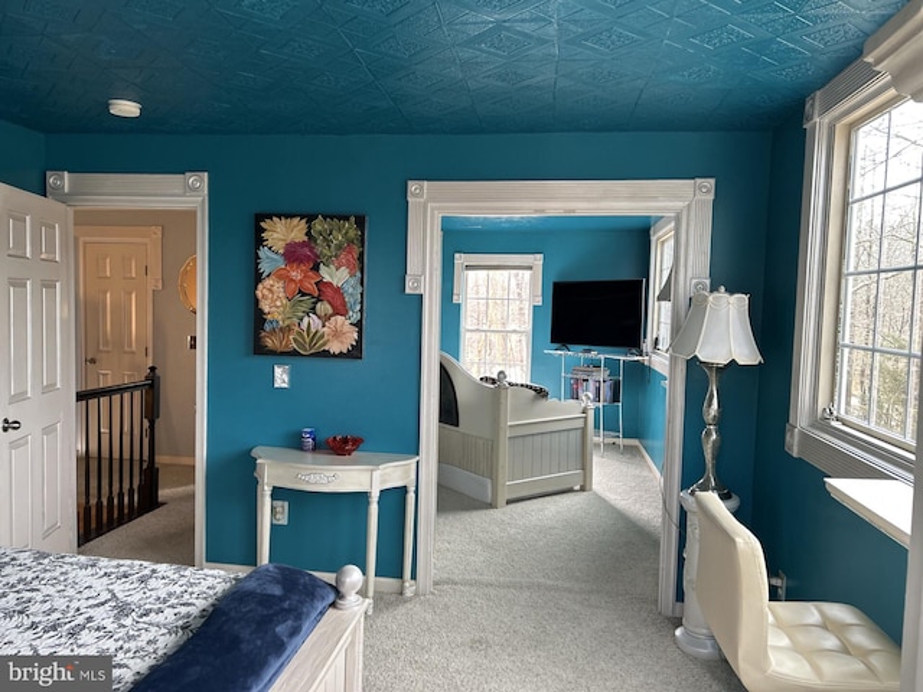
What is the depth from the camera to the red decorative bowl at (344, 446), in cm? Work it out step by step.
Opposite edges: (325, 441), (363, 441)
Physical span across the view ~ 18.9 cm
Span in the image = 363 - 325 = 38 px
Focal length ~ 630 px
Depth = focal length * physical span / span in the image = 630 * 18.9 / 38 = 313.3 cm
